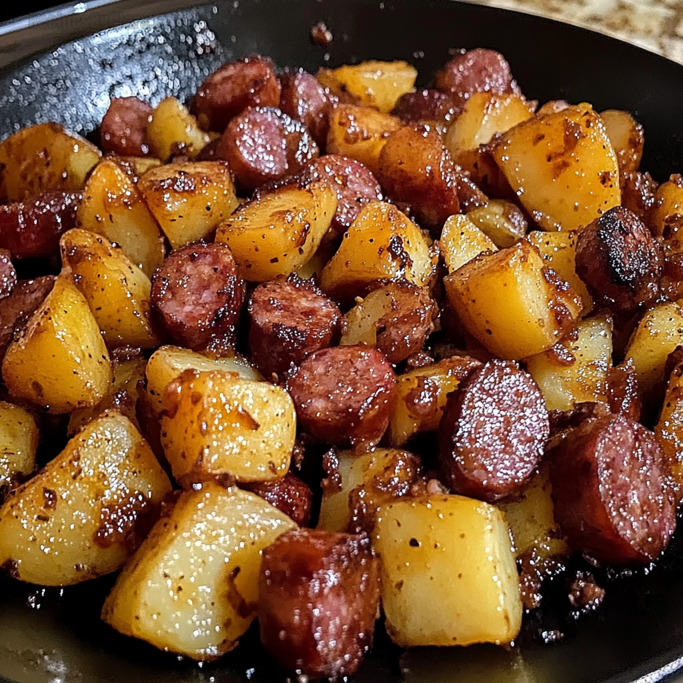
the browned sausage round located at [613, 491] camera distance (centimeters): 22.4
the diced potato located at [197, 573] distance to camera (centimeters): 21.8
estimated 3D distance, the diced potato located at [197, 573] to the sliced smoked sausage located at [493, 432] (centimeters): 6.3
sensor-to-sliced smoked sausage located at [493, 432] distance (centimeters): 23.3
